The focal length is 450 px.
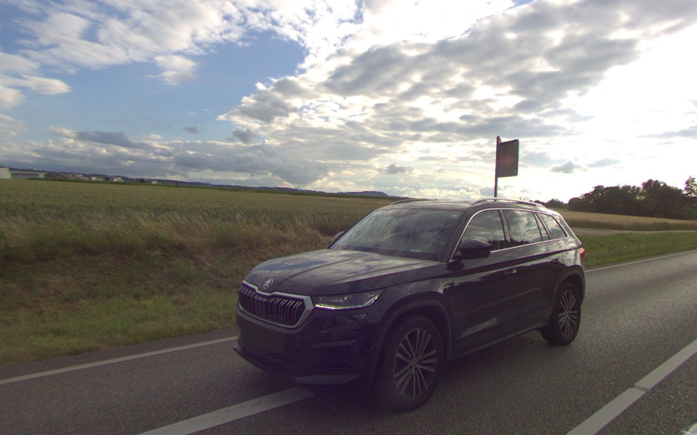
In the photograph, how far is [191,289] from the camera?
8.79m

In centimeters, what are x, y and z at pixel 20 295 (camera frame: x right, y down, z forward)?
(-547, 124, 734)

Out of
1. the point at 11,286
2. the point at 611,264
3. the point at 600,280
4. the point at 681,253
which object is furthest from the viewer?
the point at 681,253

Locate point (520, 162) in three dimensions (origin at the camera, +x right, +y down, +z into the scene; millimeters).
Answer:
(4838, -1501, 12670)

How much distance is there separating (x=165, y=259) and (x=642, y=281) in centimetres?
1067

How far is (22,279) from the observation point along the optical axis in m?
7.69

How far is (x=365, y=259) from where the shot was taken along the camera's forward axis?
3.87 m

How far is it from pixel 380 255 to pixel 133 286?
21.3ft

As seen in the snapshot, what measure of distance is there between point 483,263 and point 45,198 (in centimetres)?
1695

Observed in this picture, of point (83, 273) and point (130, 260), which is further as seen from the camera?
point (130, 260)

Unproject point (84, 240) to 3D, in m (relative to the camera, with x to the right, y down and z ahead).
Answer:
(-5.29, 0.44, 8.84)

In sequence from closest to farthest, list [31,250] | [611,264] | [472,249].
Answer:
[472,249], [31,250], [611,264]

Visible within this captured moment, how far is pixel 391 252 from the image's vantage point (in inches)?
163

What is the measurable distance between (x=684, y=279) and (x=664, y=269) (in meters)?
2.33

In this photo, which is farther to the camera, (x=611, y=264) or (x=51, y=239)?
(x=611, y=264)

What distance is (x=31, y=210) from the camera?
13.0m

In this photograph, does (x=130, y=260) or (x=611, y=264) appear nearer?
(x=130, y=260)

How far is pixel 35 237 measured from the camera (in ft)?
27.2

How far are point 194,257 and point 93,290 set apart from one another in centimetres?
232

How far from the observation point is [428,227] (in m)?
5.47

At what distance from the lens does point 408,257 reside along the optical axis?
374 centimetres

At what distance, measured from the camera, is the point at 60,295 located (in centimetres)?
762

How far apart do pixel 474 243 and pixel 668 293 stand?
627 centimetres
